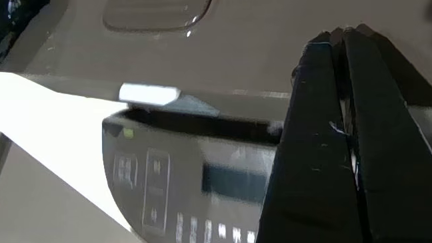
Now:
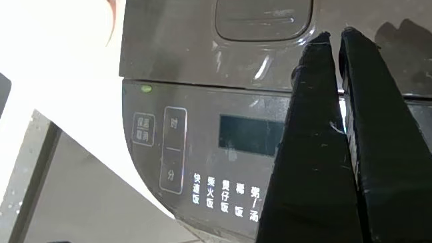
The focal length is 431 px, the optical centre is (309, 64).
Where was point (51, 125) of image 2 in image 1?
[0, 137]
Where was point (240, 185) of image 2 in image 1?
[222, 227]
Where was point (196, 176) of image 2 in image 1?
[179, 216]
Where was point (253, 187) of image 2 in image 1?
[234, 229]
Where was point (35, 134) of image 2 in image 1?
out of view
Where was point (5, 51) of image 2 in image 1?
out of view
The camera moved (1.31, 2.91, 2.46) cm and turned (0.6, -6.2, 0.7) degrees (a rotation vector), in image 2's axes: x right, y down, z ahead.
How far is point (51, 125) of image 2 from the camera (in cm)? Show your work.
Match in image 1: (0, 137)
Lens distortion: too large to triangulate
Depth by eye ≈ 73.1 cm
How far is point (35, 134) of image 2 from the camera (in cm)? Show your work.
Match in image 1: out of view, so can't triangulate
Depth by eye ≈ 72.4 cm
